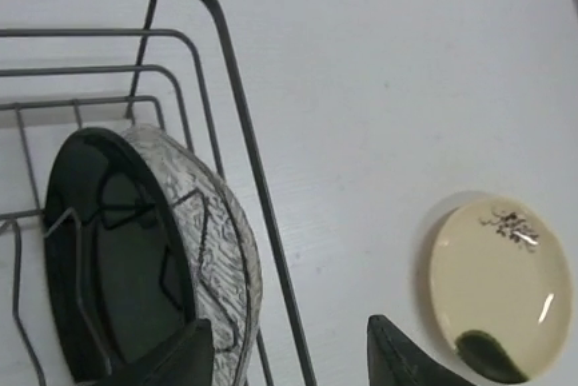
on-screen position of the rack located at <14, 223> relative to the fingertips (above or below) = above
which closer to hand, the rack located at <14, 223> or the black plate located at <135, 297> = black plate
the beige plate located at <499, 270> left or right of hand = right
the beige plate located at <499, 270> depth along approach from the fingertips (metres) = 0.194
